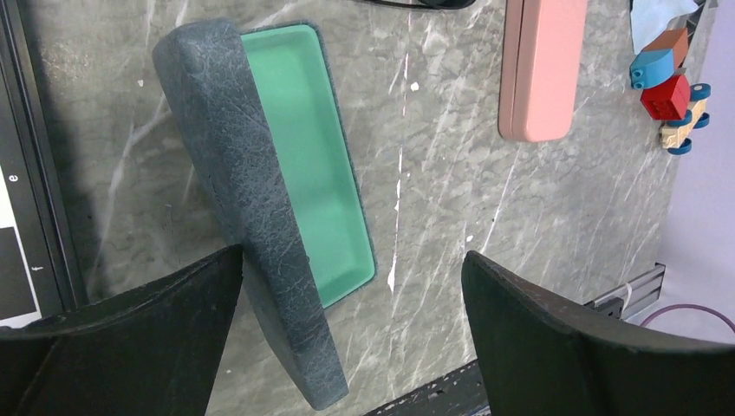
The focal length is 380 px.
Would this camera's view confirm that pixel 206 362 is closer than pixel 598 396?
No

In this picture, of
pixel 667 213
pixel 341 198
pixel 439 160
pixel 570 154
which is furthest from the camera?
pixel 667 213

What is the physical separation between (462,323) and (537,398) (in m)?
0.281

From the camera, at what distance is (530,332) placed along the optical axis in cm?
8.6

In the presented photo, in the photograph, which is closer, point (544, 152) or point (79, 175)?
point (79, 175)

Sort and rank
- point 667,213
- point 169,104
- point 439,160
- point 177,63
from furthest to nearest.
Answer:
point 667,213 → point 439,160 → point 169,104 → point 177,63

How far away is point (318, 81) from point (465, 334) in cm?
27.2

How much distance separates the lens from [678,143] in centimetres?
51.8

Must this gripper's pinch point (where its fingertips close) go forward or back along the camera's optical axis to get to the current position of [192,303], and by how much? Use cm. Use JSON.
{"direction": "back", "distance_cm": 4.3}

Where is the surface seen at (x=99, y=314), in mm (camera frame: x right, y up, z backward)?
(-58, -23, -80)

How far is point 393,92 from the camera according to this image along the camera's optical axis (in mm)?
248

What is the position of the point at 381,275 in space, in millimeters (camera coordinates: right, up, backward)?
(11, -48, -278)

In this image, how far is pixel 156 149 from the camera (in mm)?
176

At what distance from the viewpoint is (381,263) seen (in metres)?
0.276

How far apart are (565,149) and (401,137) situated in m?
0.225

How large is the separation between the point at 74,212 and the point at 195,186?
0.051 metres

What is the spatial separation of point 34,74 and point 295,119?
0.110 meters

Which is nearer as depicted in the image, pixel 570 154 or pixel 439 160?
pixel 439 160

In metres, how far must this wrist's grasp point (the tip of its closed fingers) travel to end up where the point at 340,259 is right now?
0.093

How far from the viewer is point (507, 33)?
29.4cm

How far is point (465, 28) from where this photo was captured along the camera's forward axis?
10.72 inches

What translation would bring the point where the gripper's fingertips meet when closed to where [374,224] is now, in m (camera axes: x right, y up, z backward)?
(0.012, 0.007, -0.114)

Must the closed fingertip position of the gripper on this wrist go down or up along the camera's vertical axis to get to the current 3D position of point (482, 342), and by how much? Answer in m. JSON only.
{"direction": "down", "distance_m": 0.026}

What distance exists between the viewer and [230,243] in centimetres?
17.3

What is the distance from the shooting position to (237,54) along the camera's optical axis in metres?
0.109

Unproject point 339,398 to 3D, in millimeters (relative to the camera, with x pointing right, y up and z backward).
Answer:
(-12, -84, -166)

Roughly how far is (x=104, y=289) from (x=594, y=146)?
471 millimetres
